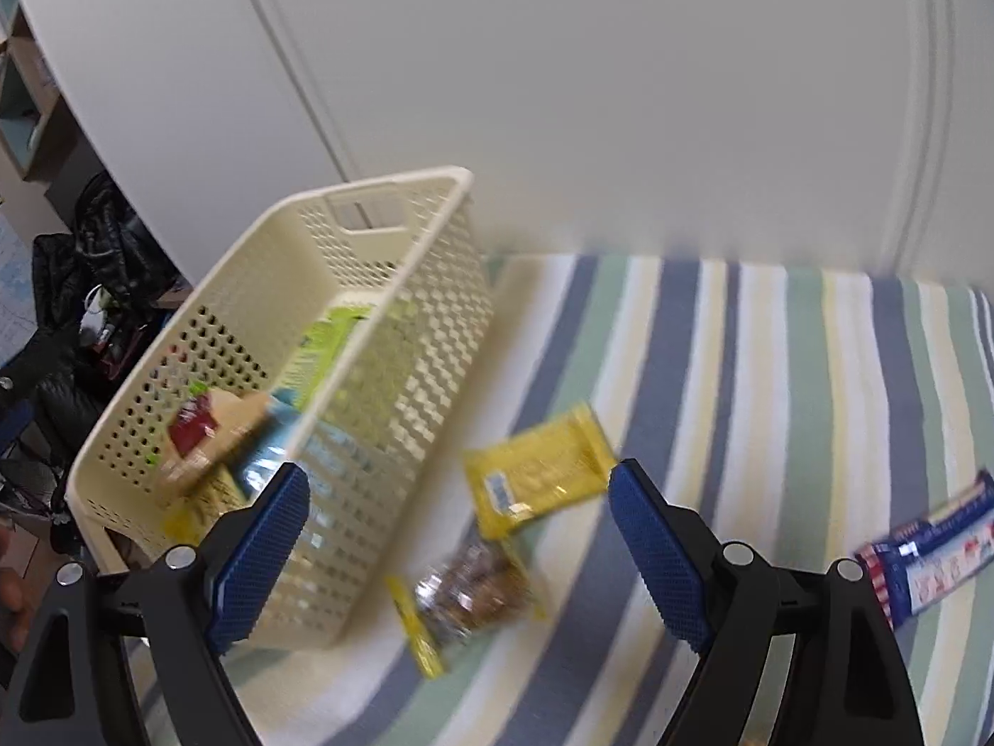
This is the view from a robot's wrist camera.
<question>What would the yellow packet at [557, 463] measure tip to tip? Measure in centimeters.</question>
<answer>Roughly 7.5 cm at its longest.</answer>
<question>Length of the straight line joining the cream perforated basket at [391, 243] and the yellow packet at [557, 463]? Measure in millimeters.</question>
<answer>Close to 191 mm.</answer>
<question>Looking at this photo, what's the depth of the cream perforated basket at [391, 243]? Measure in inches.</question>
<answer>The depth is 12.1 in.</answer>
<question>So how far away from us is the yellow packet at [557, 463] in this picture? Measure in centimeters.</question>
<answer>21.2 cm.</answer>
